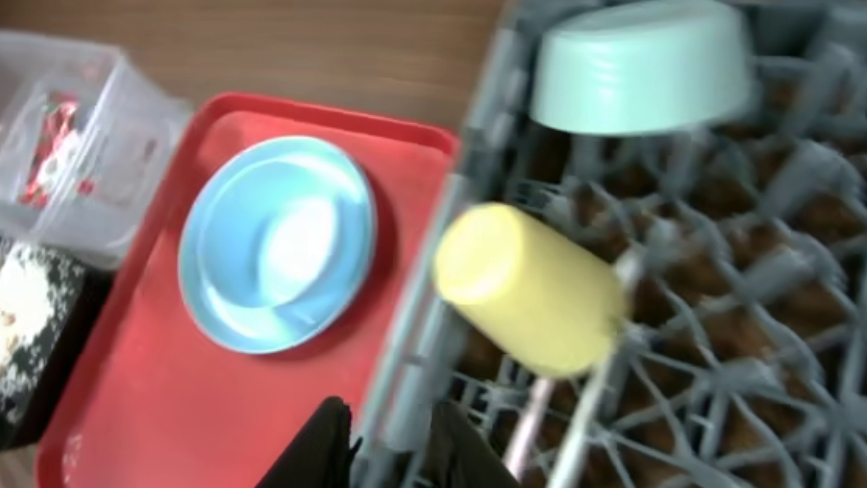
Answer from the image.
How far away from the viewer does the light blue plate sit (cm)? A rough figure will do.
Approx. 43 cm.

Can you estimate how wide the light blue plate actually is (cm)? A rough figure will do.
Approx. 19 cm.

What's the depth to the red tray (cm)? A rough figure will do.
Approx. 42 cm.

